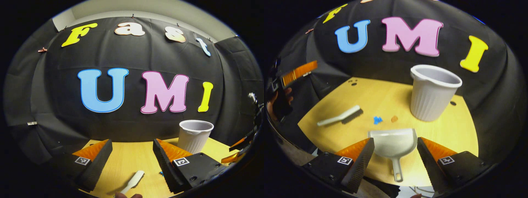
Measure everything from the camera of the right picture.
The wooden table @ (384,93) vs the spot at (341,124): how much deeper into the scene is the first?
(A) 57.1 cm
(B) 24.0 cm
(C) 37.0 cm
(B) 24.0 cm
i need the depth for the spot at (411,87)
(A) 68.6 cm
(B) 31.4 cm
(A) 68.6 cm
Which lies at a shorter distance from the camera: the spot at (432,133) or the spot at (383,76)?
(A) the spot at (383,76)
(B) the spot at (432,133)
(B) the spot at (432,133)
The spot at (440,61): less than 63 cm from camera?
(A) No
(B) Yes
(B) Yes
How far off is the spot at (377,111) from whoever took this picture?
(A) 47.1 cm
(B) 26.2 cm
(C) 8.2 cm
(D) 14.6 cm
(A) 47.1 cm
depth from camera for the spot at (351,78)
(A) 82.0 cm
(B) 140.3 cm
(A) 82.0 cm
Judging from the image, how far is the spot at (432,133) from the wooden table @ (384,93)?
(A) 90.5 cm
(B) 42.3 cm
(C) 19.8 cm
(B) 42.3 cm
